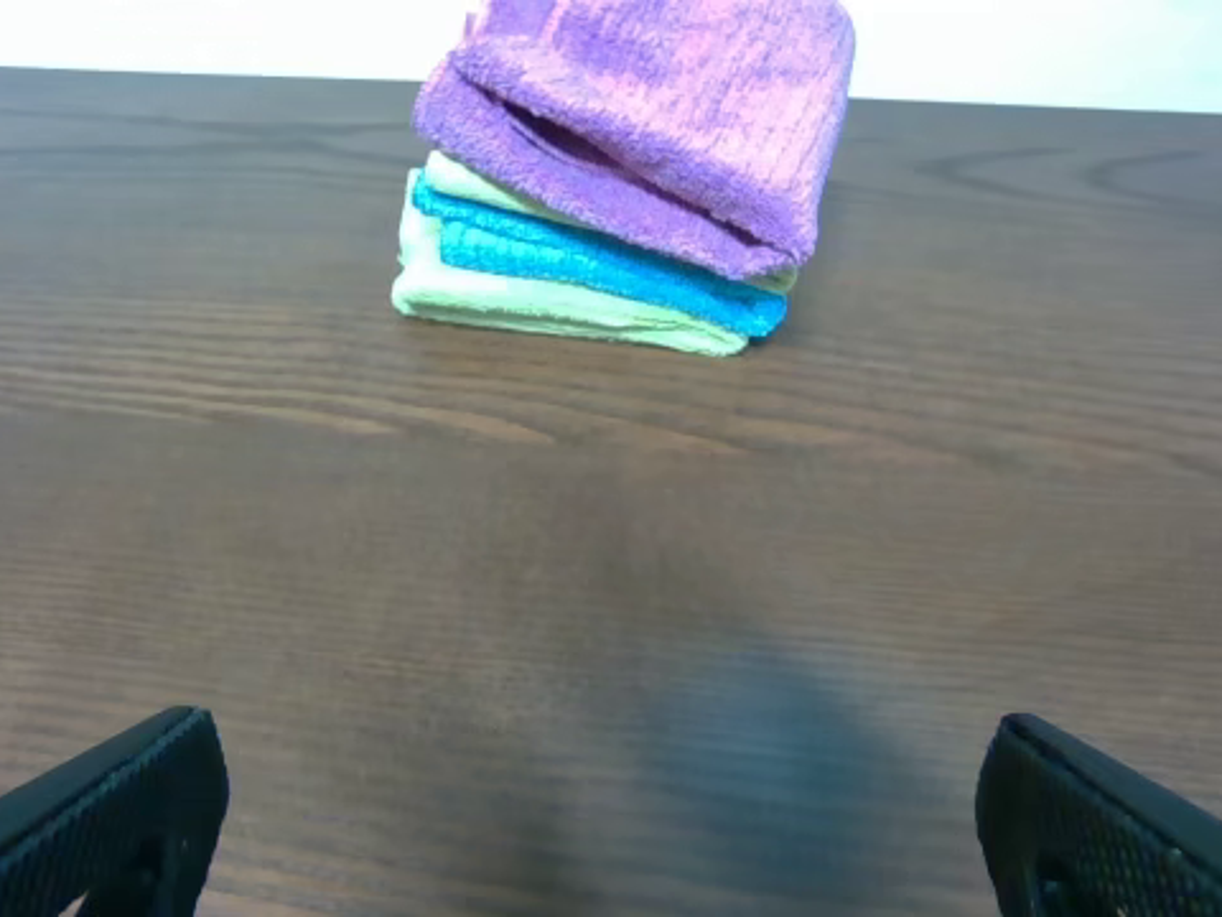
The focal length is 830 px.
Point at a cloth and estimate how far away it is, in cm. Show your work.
Pixel: (647, 110)
Opposite edges: (428, 140), (836, 140)
Apparent span = 836 - 428 = 408 px
Actual span ≈ 15.1 cm
Depth = focal length · actual span / apparent span = 830 · 15.1 / 408 = 30.7 cm
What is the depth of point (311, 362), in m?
0.357
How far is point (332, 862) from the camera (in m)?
0.214
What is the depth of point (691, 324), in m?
0.349
